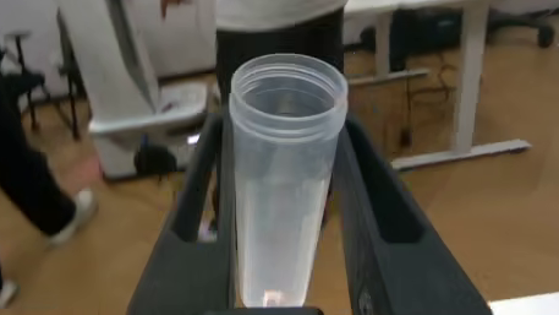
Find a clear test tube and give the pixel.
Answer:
(280, 199)

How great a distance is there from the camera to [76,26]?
1542 mm

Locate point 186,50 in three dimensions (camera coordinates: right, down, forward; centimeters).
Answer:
(-74.6, -85.2, 307.3)

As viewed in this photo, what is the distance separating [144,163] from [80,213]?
0.365 m

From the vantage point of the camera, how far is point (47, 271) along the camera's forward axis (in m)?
1.422

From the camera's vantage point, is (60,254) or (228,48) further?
(60,254)

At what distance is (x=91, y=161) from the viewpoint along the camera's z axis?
6.874 ft

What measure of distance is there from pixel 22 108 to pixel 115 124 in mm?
1635

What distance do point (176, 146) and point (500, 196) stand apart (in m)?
1.341

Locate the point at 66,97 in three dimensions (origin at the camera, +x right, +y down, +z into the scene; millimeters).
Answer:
(-1674, -470, 2954)

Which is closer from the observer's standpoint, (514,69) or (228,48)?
(228,48)

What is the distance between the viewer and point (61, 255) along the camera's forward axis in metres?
1.486

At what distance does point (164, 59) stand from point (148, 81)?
1.384 metres

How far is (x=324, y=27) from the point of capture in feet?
3.293

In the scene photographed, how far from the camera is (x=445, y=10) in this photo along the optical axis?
9.515ft

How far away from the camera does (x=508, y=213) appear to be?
1428mm

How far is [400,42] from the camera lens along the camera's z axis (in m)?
2.636

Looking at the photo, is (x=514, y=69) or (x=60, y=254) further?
(x=514, y=69)
